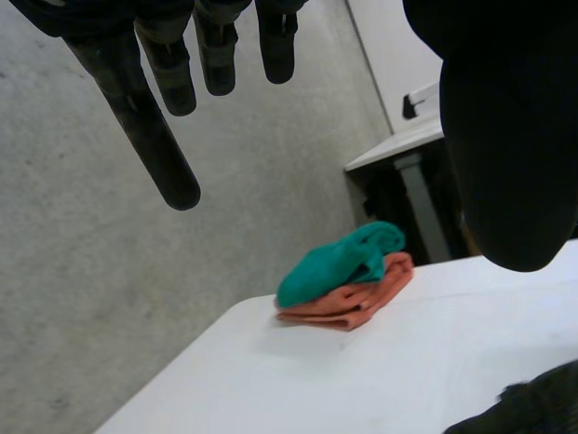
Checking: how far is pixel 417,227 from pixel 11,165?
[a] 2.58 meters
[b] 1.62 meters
[b] 1.62 meters
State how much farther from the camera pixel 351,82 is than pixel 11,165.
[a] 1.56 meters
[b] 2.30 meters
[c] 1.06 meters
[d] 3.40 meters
[a] 1.56 meters
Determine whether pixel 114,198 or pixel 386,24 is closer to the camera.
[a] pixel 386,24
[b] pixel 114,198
[b] pixel 114,198
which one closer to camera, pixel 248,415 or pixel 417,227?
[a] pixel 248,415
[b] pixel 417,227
[a] pixel 248,415
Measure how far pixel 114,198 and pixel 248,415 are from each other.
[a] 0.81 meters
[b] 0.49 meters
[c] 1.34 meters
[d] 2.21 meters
[b] 0.49 meters
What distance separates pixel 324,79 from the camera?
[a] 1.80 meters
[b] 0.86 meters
[a] 1.80 meters
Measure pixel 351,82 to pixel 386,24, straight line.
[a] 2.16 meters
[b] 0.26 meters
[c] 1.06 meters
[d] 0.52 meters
[d] 0.52 meters
